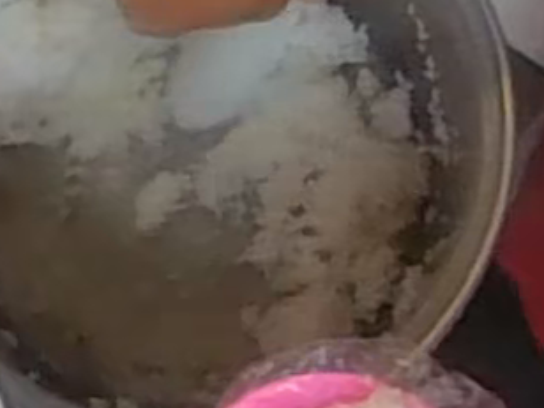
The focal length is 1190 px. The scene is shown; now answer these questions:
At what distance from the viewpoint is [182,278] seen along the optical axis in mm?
535

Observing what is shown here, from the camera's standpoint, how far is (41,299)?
0.536m

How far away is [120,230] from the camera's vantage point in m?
0.539

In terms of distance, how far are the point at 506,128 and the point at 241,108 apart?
0.155 meters

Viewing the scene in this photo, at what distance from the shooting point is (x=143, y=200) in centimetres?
53.9

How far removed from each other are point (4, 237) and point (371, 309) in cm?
16.7

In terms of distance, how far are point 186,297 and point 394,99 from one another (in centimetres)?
12.9

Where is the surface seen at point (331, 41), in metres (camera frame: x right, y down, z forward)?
(0.027, -0.074, 0.547)

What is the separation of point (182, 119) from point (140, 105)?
21 mm

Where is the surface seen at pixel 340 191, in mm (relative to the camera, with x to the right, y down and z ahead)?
(30, -6, 528)

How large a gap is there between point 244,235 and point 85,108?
9.4 centimetres

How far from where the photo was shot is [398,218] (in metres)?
0.525

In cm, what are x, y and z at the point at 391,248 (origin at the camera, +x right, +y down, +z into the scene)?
(5.1, 1.9, 52.4)

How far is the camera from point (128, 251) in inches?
21.18

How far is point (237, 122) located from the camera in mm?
540

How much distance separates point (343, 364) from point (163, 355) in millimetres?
176

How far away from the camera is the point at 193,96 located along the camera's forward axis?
54.5 cm

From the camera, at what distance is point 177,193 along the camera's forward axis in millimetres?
539
